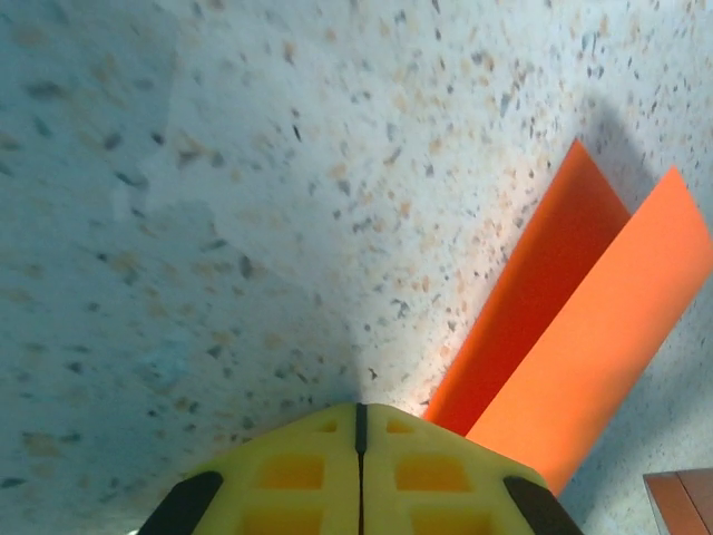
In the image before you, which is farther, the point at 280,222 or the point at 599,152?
the point at 599,152

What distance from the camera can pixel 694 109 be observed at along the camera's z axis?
0.133m

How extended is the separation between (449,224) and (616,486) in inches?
8.17

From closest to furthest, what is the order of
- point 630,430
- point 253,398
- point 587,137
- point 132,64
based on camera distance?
point 132,64 < point 253,398 < point 587,137 < point 630,430

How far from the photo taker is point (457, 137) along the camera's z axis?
8.5 centimetres

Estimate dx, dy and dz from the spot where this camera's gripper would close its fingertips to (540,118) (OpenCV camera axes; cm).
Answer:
(4.0, -6.7, 0.3)

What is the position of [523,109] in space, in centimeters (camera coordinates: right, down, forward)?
(3.6, -3.4, 9.2)

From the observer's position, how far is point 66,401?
0.061 metres

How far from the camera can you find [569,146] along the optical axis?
0.345 feet

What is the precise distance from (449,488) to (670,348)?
177mm

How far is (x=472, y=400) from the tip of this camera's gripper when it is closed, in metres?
0.039

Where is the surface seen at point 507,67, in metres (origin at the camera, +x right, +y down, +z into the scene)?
(0.030, -0.040, 0.086)

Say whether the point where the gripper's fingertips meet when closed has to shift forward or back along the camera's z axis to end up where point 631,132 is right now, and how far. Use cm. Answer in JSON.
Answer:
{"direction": "forward", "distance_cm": 2.5}

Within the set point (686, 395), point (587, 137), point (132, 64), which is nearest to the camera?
point (132, 64)

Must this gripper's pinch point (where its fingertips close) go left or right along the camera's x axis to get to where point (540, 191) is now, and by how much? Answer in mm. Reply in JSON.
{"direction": "right", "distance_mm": 43}

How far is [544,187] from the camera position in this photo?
105mm

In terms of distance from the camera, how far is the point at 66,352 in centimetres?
5.9

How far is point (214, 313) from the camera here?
2.72 inches

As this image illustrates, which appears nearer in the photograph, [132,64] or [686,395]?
[132,64]

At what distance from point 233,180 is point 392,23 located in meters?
0.036

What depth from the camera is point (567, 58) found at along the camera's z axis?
0.094 m

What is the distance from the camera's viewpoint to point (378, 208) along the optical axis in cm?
8.0

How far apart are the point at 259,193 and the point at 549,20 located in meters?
0.070

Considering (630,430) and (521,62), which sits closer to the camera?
(521,62)

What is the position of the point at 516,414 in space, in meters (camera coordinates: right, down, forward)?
(0.043, 0.040, 0.117)

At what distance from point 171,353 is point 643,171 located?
13.7cm
